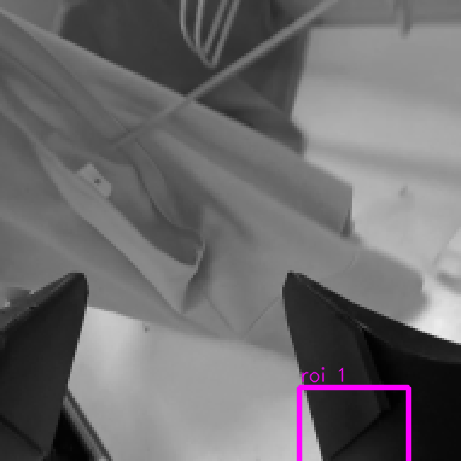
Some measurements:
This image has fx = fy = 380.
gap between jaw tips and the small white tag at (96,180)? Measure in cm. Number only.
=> 12.1
